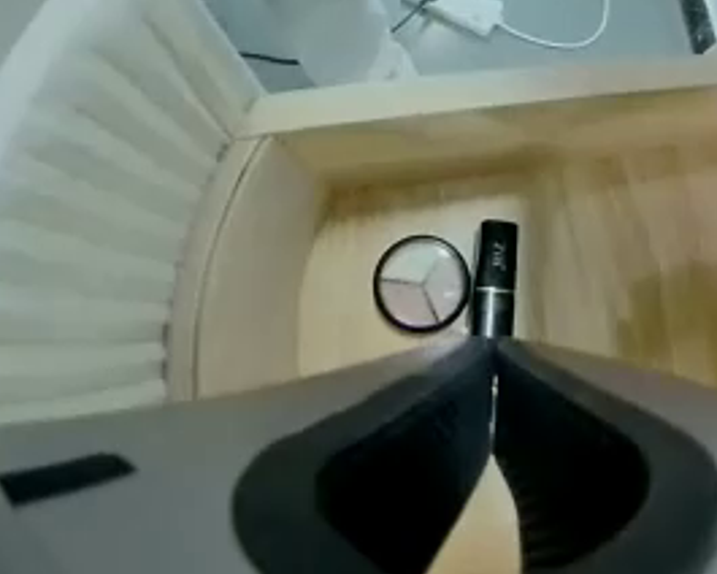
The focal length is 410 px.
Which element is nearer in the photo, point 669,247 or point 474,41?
point 669,247

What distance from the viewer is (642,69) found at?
0.371 ft

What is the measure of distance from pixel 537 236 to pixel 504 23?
791mm

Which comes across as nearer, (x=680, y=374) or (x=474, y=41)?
(x=680, y=374)

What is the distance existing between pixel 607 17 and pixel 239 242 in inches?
40.02

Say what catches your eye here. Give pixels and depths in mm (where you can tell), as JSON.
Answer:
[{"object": "open drawer", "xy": [704, 236], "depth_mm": 193}, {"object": "round compact", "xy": [420, 288], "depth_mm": 227}, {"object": "black tube", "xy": [496, 272]}]

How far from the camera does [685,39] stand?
659mm

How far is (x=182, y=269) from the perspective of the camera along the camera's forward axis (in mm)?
145

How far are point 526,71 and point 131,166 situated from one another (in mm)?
131

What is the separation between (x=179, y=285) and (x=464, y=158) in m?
0.133

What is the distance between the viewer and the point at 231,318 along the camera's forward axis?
0.166 m

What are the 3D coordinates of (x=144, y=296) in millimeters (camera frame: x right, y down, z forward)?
(-67, 6, 134)

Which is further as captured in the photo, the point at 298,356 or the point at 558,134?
the point at 298,356

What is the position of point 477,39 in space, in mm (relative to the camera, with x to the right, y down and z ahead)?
(237, -531, 753)

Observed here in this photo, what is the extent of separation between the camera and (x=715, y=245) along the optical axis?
192mm

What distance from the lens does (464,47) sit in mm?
759

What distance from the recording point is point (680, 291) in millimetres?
198

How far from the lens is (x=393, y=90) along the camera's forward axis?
13.2 centimetres
